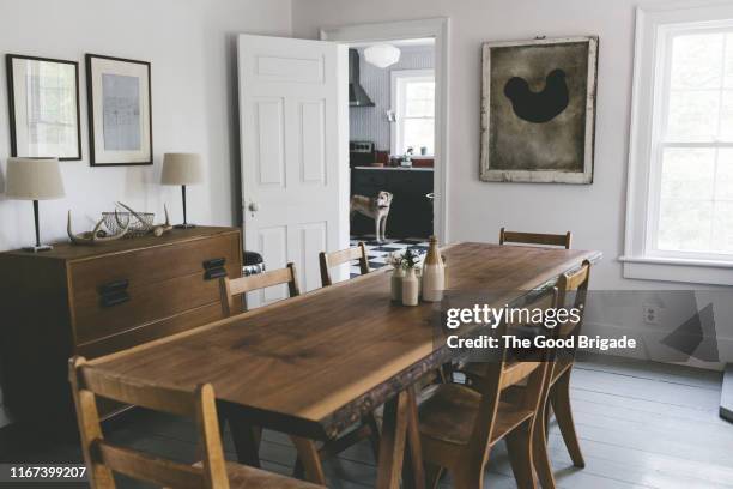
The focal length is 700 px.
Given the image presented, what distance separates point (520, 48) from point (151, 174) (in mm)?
2569

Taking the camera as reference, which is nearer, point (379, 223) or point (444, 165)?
point (444, 165)

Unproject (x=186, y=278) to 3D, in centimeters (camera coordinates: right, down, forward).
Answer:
(-99, 19, 386)

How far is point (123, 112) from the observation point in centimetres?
414

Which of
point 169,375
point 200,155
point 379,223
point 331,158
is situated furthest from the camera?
point 379,223

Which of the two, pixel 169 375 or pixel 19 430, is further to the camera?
pixel 19 430

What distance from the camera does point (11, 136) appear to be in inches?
138

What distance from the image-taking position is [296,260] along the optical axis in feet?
17.5

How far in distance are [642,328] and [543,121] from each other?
5.04 feet

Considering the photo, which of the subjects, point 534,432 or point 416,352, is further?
point 534,432

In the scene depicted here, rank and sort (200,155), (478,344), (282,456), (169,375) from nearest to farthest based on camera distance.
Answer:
(169,375) < (478,344) < (282,456) < (200,155)

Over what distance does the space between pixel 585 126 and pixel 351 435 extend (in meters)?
2.85

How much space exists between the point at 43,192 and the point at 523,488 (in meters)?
2.50

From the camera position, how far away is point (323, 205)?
17.7 ft

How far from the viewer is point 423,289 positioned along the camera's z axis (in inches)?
105

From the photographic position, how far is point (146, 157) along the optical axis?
4.33m

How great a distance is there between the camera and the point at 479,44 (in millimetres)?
4922

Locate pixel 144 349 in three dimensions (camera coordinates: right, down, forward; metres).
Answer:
(-0.66, 0.31, 2.10)

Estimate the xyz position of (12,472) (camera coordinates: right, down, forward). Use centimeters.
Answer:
(-157, 101, 312)

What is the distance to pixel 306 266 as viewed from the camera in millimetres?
5379

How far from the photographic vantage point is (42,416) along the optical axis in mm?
3451

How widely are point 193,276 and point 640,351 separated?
292 centimetres

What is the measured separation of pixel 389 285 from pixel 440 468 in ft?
2.55
